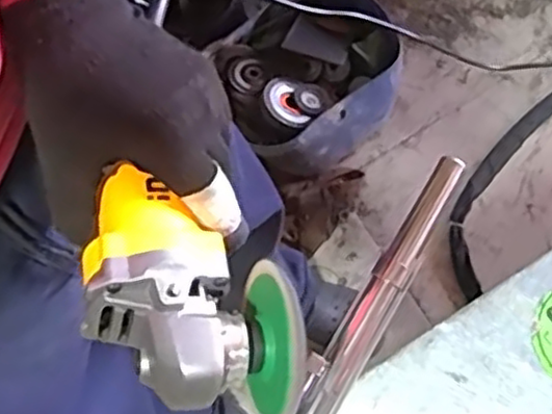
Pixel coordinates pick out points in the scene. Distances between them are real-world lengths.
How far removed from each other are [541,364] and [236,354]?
0.591 ft

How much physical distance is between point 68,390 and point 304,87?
2.360 ft

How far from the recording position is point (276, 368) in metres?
0.40

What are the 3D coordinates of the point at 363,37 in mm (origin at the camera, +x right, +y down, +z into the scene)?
(161, -310, 1285)

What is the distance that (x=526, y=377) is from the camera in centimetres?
41.1

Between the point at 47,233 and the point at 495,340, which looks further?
the point at 47,233

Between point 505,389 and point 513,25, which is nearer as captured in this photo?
point 505,389

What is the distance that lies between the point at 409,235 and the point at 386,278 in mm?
30

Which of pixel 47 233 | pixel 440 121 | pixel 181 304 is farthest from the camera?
pixel 440 121

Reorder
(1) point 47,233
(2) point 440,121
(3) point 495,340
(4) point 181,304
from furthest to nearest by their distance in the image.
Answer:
(2) point 440,121 > (1) point 47,233 > (3) point 495,340 > (4) point 181,304

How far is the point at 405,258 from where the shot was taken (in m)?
0.42

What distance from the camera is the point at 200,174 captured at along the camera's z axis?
41.2 cm

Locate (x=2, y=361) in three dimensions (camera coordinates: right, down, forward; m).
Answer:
(-0.205, 0.117, 0.596)

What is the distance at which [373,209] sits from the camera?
4.528ft

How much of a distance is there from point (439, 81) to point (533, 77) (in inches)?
7.73

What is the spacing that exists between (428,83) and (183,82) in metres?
1.12

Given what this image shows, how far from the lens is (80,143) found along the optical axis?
0.42m

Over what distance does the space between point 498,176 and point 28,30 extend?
1.10 meters

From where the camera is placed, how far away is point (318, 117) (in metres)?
1.24

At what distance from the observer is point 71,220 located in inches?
16.98

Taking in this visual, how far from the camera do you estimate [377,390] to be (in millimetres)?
425

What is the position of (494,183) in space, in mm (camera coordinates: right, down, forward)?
(429, -45, 1353)

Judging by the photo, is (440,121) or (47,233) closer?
(47,233)
